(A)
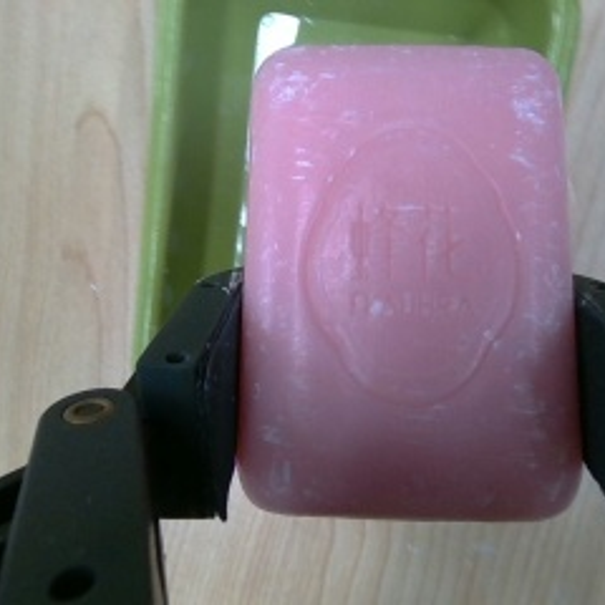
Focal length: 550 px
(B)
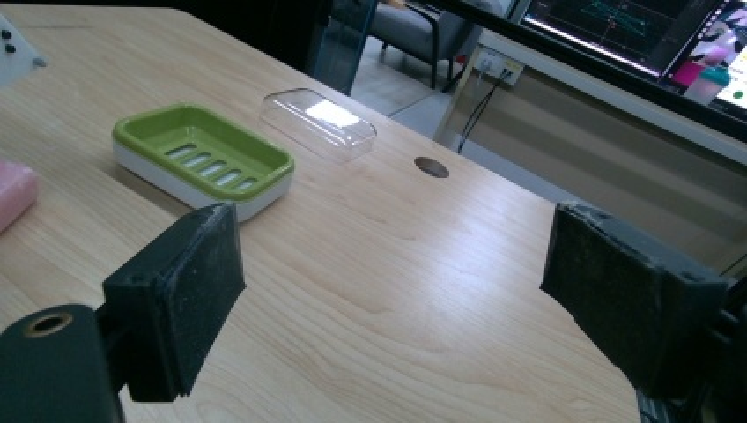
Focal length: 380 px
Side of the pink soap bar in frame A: right.
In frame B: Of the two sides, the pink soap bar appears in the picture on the left.
